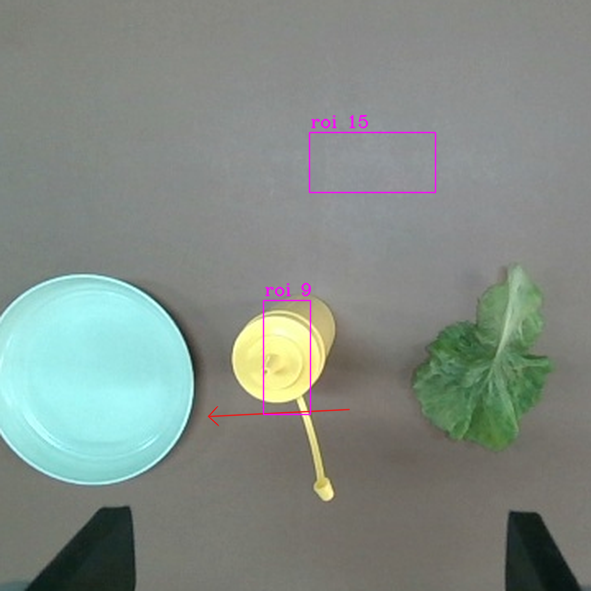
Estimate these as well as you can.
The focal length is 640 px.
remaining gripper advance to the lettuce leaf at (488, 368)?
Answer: About 0.412 m.
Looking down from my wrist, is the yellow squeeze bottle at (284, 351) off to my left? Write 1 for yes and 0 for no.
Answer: 1
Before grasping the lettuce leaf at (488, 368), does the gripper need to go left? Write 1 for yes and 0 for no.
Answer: 0
